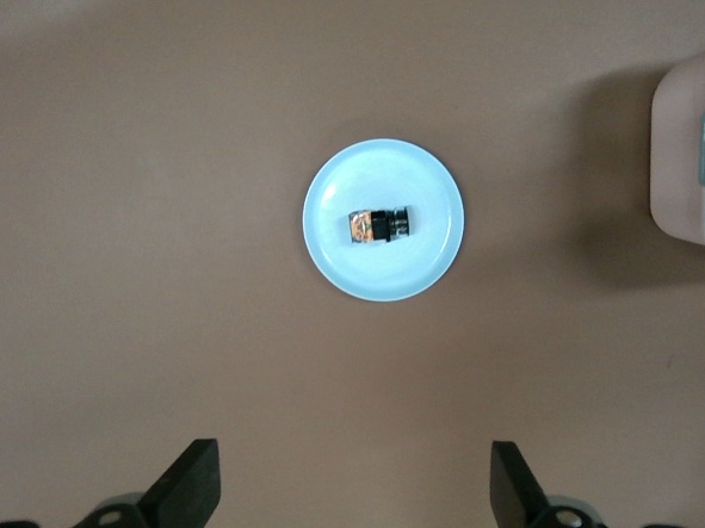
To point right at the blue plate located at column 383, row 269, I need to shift 9 millimetres to the right and 53 millimetres up.
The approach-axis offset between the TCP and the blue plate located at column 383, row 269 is 402 millimetres.
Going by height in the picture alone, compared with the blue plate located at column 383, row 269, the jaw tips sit lower.
